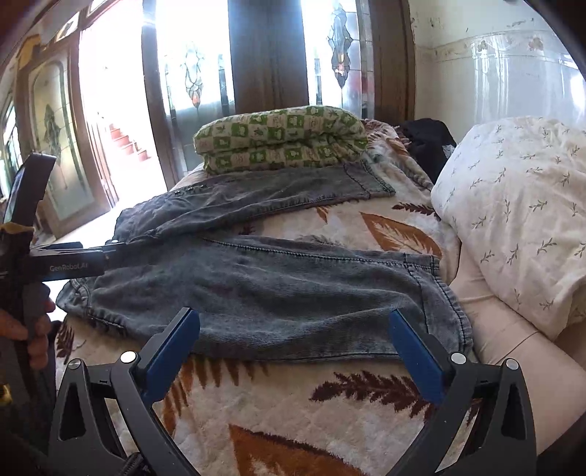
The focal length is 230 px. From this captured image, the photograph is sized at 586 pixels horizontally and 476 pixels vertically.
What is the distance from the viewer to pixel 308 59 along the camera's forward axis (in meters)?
0.88

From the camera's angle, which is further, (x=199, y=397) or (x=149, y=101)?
(x=149, y=101)

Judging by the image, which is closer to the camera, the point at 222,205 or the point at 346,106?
the point at 222,205

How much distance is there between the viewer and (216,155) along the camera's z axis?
0.55 meters

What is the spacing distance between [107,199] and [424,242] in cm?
227.0

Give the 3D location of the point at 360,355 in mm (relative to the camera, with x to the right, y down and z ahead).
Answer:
(65, 104, 187)

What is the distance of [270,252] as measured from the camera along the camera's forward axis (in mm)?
315

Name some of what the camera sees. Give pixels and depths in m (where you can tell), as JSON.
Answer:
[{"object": "white floral pillow", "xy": [513, 216]}, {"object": "leaf-print quilt", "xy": [293, 399], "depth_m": 0.168}]

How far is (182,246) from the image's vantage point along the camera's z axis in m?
0.33

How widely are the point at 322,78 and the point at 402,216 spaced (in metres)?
0.99

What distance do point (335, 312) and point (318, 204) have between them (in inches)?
9.49

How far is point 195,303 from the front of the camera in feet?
0.80

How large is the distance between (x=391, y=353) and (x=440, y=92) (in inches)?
51.23

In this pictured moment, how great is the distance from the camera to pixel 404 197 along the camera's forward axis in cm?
43.6

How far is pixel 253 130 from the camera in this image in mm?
504

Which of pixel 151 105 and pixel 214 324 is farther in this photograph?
pixel 151 105

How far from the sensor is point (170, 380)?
0.07 meters

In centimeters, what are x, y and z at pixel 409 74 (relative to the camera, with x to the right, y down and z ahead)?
(62.3, -89.7, 80.6)
